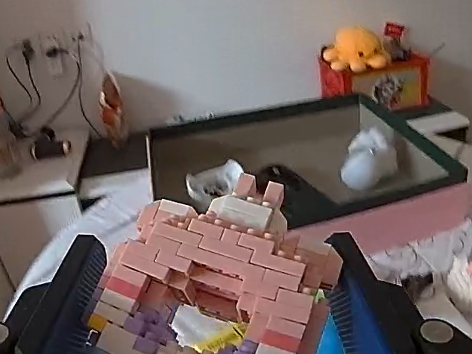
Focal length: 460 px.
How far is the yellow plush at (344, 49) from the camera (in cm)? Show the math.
True size ~ 18.2 cm
Edges: (323, 49), (382, 49)
Apparent size = 382 - 323 = 59 px
Depth = focal length * true size / apparent size = 460 * 18.2 / 59 = 141.9 cm
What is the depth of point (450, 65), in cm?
159.0
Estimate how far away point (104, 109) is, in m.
1.36
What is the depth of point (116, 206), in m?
0.49
